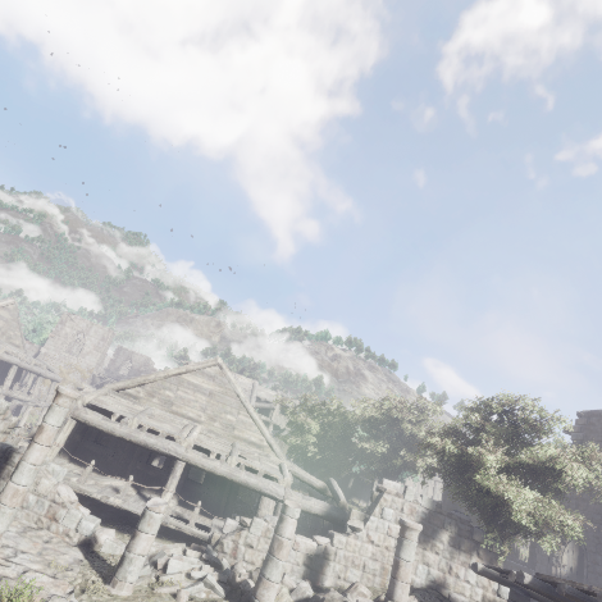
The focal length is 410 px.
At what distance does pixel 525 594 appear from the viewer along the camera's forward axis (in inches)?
476

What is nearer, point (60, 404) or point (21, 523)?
point (60, 404)

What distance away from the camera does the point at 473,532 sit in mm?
14828

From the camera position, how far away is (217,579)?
37.3 ft

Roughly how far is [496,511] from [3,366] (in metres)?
33.6

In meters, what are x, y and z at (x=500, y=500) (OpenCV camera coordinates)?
(6.81, 6.96, 15.02)

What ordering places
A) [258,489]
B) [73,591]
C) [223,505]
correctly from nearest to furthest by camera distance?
[73,591] < [258,489] < [223,505]

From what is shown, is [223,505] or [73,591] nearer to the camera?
[73,591]

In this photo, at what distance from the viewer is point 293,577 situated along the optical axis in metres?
12.8

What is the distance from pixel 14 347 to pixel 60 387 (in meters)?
25.3

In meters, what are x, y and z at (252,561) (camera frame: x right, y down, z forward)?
(-1.58, 8.19, 12.84)

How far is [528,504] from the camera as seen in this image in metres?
14.6

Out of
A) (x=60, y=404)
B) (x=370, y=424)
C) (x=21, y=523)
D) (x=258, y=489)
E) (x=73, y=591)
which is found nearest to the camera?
(x=73, y=591)

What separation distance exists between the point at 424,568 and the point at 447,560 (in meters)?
0.88

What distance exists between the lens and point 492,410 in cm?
1778

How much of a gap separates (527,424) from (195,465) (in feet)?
41.0

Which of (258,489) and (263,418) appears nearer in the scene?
(258,489)

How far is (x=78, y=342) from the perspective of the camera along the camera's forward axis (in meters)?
44.5

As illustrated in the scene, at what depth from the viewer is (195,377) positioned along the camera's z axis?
18674 mm

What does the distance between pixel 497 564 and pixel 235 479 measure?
9.46 meters

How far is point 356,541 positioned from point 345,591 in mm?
1534

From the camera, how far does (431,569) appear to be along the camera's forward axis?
46.5ft

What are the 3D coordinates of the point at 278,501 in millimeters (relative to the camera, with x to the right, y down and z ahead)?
(-944, 7671, 15671)
